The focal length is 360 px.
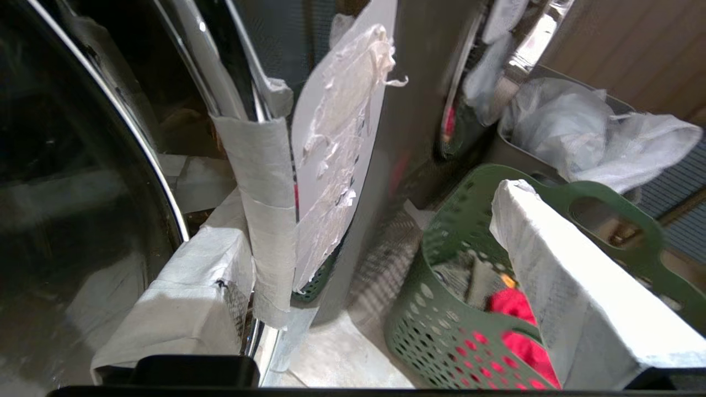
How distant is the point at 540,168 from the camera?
622 millimetres
